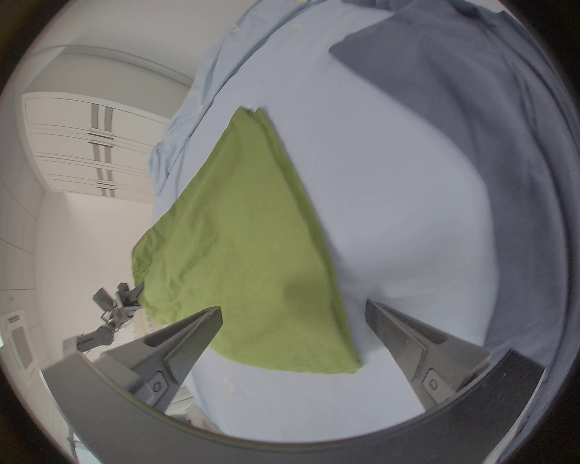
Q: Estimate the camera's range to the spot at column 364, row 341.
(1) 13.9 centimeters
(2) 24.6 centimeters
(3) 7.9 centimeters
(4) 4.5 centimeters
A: 3
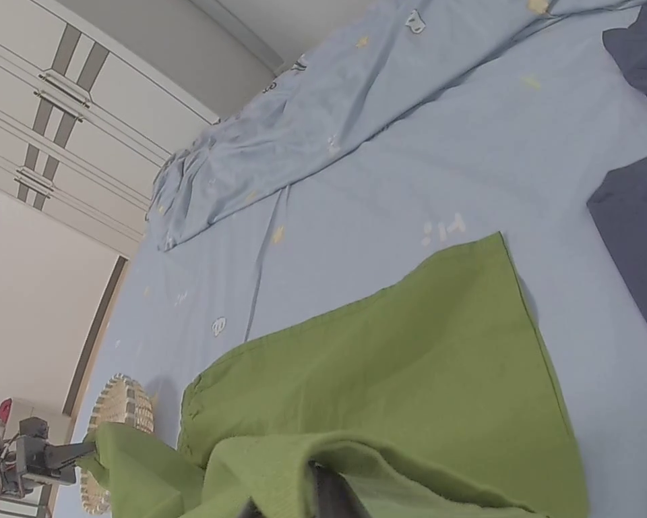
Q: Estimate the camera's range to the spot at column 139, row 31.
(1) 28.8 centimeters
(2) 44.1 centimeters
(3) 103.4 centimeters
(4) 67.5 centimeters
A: 3
